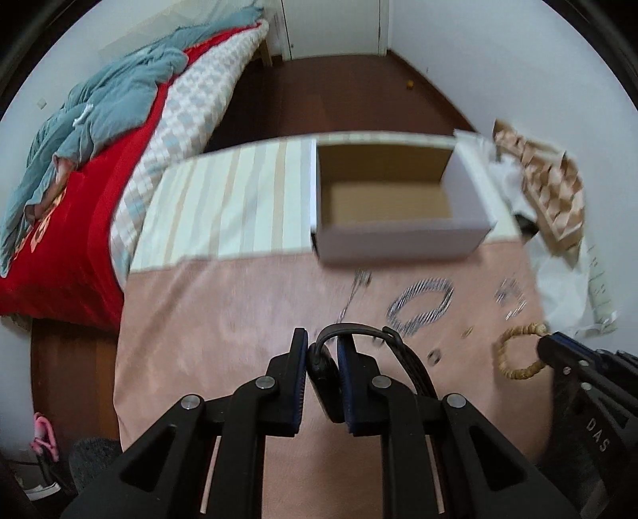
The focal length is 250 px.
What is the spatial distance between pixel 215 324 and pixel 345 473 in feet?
0.668

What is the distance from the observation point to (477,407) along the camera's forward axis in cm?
18.5

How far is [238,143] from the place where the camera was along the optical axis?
101.3 cm

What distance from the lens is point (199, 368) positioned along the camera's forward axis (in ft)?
0.728

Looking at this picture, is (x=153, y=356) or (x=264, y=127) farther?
(x=264, y=127)

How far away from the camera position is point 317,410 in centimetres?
20.2

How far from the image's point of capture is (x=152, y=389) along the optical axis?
0.692 ft

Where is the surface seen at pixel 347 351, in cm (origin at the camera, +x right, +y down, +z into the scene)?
(1.1, 3.4, 9.9)

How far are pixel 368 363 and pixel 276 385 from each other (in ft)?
0.122

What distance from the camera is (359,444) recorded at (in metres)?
0.186

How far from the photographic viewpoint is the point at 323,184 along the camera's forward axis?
300 mm

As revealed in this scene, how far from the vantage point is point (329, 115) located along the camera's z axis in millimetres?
1056

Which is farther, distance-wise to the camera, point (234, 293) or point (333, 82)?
point (333, 82)

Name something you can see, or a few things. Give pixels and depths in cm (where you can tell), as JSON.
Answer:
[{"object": "thin necklace", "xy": [355, 292]}, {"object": "pink mat", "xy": [223, 319], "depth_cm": 24.2}, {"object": "striped cloth", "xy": [227, 211], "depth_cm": 29.6}, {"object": "black watch", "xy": [360, 329]}, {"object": "open white cardboard box", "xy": [394, 199], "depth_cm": 28.5}]

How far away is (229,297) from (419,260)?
0.212 m

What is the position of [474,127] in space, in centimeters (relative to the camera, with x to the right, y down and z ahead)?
(76.6, -71.5, 88.3)

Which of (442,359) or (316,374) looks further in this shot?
(442,359)

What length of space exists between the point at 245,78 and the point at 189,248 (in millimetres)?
1870
